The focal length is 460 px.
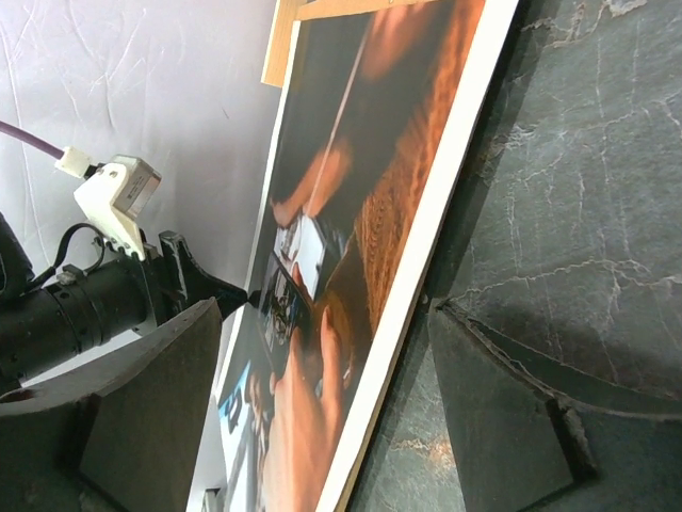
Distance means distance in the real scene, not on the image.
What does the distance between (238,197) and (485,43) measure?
34.1cm

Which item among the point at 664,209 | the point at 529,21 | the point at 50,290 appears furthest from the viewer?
the point at 50,290

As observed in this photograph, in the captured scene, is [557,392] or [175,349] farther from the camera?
[175,349]

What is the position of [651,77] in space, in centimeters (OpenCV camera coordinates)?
(7.2, -4.1, 10.8)

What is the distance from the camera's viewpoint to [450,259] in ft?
0.551

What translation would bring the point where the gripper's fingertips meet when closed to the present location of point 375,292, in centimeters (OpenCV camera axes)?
(2.1, -0.1, 5.4)

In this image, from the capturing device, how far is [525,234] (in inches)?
5.40

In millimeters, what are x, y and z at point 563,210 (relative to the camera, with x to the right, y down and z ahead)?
(60, -12, 126)

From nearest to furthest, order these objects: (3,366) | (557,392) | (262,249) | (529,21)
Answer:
(557,392), (529,21), (3,366), (262,249)

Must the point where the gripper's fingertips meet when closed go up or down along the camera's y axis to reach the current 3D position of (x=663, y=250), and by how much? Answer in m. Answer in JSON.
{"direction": "up", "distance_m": 0.019}

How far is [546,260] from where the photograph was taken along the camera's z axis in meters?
0.129

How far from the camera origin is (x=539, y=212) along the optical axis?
13.3cm

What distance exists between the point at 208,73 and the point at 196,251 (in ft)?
0.556

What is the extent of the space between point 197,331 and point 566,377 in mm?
87

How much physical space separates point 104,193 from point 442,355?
0.925 ft

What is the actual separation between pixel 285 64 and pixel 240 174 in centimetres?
11.2

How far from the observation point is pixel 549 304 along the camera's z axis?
0.127m

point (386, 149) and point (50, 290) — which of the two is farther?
point (50, 290)

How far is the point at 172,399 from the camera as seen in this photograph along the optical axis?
10.1cm

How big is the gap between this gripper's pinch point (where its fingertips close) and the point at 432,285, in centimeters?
4.9

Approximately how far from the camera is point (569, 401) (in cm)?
7.0

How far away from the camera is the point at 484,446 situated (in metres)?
0.099

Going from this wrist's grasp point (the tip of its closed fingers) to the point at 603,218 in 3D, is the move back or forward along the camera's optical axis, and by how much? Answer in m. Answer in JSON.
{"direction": "back", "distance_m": 0.035}

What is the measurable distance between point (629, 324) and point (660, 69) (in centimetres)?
5.8

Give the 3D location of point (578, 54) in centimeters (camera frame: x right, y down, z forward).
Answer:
(6.5, -5.5, 12.7)

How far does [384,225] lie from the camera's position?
0.204 meters

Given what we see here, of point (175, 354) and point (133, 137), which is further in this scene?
point (133, 137)
